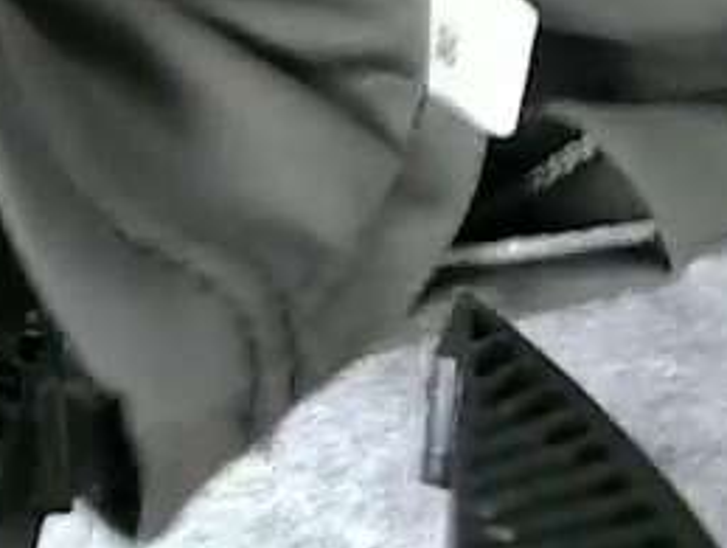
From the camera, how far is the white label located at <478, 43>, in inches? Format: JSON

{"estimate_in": 6.4}

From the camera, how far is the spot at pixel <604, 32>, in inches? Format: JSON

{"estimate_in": 6.7}

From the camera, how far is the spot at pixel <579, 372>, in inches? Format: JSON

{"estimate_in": 7.9}

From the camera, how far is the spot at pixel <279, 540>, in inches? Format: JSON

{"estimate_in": 8.2}

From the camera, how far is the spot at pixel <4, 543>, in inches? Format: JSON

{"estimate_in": 4.2}

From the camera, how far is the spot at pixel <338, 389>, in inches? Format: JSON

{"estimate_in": 7.7}

